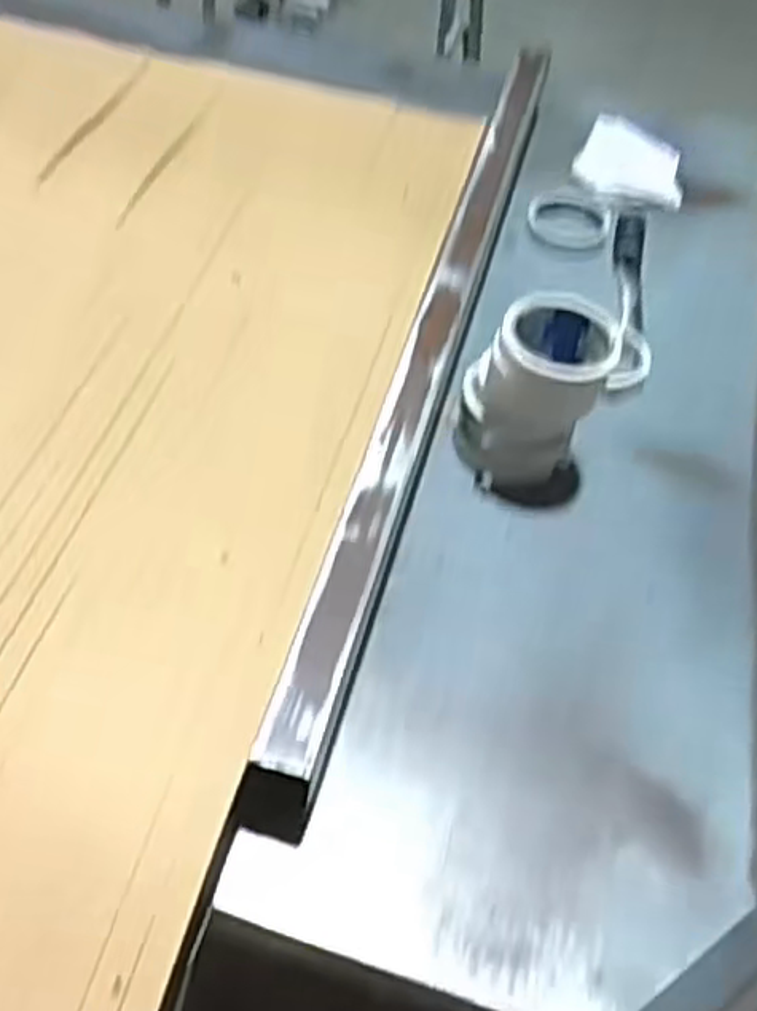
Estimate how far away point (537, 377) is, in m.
0.755
